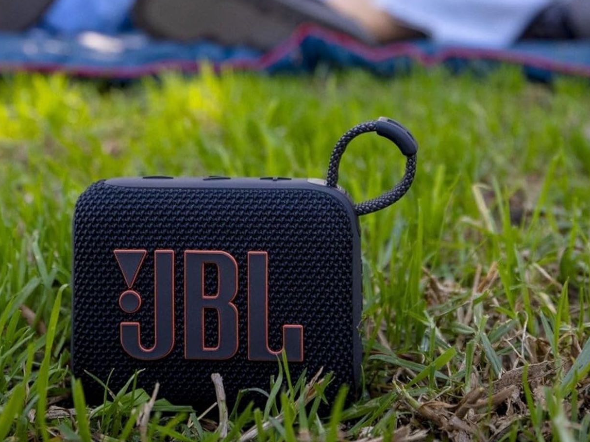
For this image, is the portable bluetooth speaker at (220, 280) less than 20cm away from the camera? True or false? Answer: false
Give the 3D distance separating the braided carabiner loop at (394, 137) and the point at (307, 292). Report lengths in cm. Roughly is fine. Just the number. Answer: 6
Check whether the distance from the camera to the braided carabiner loop is below 90cm. True or false? Answer: true
From where this photo was taken, how far away is the point at (210, 258) (cm)? Roughly is fine. Just the number. Answer: 39
how far away is the portable bluetooth speaker at (220, 280) from the point at (232, 305)
Report lengths in cm. Roughly is fine. Just the number. Answer: 1
